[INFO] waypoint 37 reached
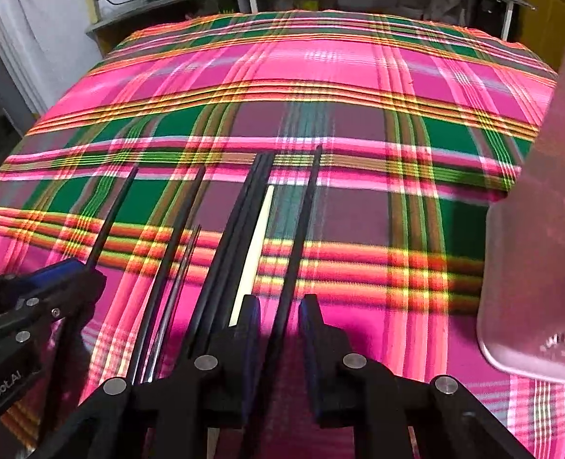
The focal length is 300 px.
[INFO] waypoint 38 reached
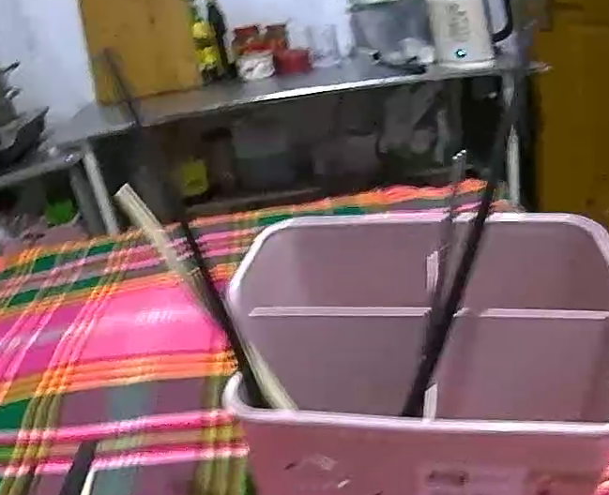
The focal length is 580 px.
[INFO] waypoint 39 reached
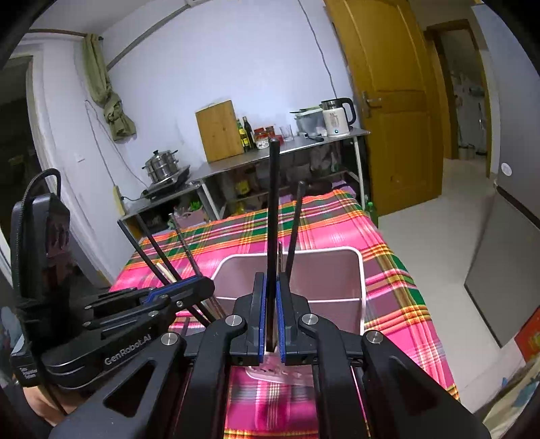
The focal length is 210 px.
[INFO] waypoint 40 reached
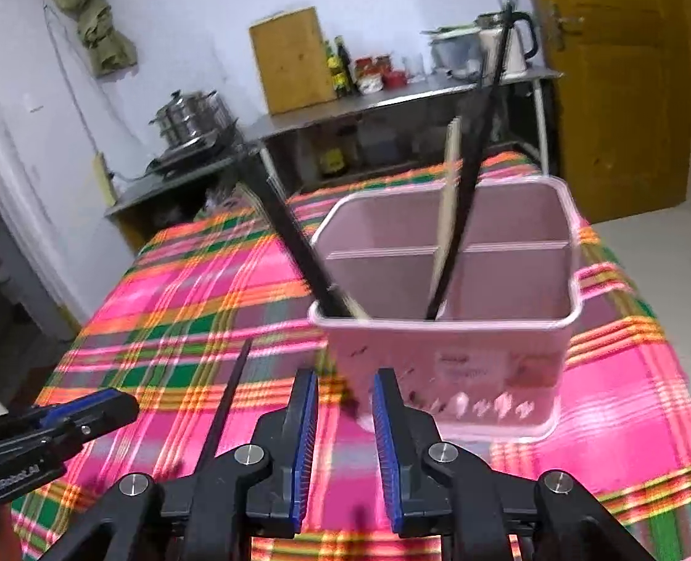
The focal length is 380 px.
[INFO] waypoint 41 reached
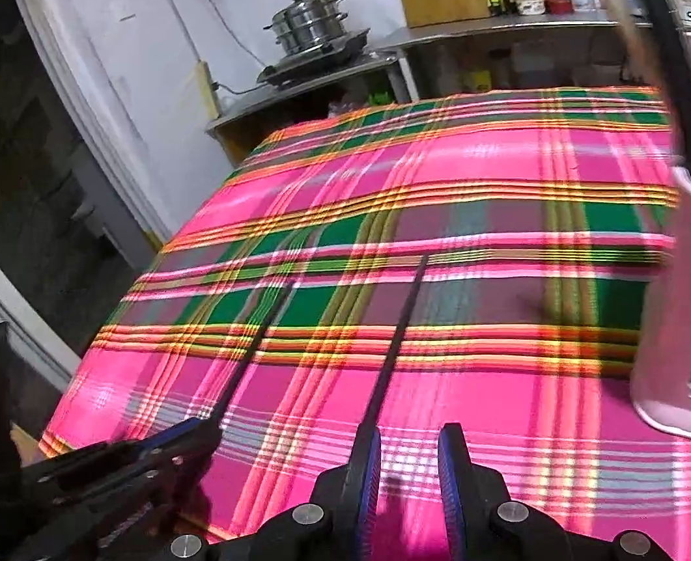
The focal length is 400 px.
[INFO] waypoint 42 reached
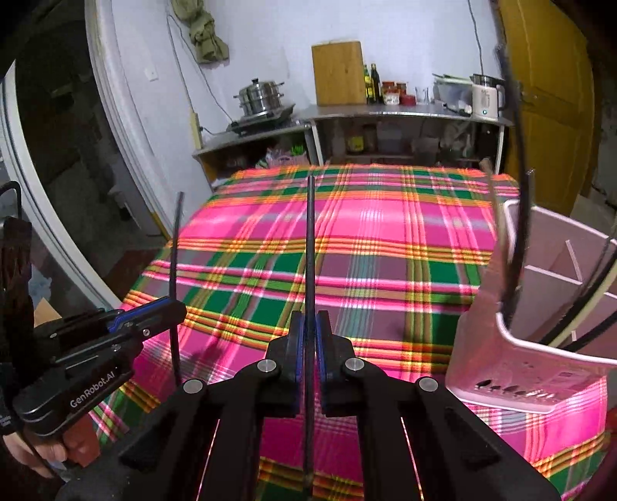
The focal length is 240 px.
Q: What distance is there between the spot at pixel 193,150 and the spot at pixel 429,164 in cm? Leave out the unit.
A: 139.2
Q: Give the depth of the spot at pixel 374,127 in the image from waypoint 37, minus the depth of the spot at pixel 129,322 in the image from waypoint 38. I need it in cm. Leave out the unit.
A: -27.6
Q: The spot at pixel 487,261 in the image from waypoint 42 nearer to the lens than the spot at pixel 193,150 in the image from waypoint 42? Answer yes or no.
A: yes
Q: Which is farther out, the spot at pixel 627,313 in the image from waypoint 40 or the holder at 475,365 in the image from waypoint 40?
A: spot at pixel 627,313 in the image from waypoint 40
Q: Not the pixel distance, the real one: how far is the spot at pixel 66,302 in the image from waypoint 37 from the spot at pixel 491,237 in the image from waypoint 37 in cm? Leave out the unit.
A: 22.1
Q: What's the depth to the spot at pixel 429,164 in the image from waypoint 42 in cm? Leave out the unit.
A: 115.7
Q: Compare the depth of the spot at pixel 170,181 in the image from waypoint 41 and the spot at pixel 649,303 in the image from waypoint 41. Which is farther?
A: spot at pixel 170,181 in the image from waypoint 41
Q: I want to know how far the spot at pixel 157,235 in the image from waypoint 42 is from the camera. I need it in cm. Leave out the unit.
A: 179.7
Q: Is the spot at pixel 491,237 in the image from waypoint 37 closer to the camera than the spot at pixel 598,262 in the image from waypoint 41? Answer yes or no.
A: yes
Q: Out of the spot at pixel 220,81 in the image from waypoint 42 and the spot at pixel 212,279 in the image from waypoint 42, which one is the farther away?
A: spot at pixel 220,81 in the image from waypoint 42
